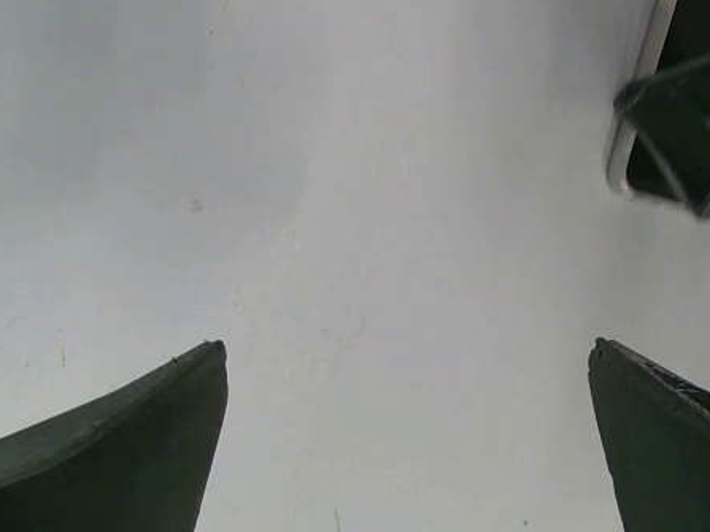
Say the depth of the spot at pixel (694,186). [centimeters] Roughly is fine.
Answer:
22 cm
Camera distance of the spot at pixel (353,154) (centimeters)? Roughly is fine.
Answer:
22 cm
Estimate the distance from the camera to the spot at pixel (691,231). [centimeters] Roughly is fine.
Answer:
30 cm
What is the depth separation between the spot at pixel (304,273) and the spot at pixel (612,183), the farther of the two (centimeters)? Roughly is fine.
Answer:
4 cm
